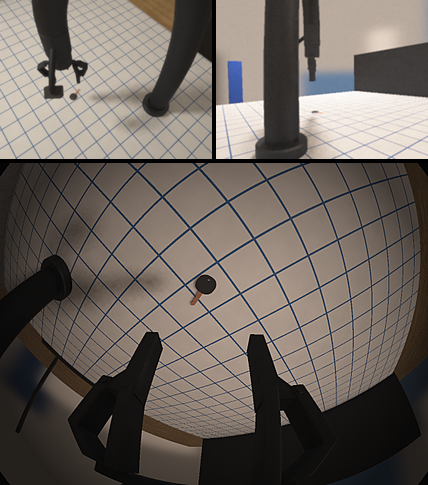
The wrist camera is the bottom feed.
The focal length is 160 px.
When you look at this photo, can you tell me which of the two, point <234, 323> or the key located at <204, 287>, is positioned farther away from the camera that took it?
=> point <234, 323>
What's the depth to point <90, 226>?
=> ~0.151 m
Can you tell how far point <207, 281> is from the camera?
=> ~0.199 m
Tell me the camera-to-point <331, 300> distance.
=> ~0.201 m
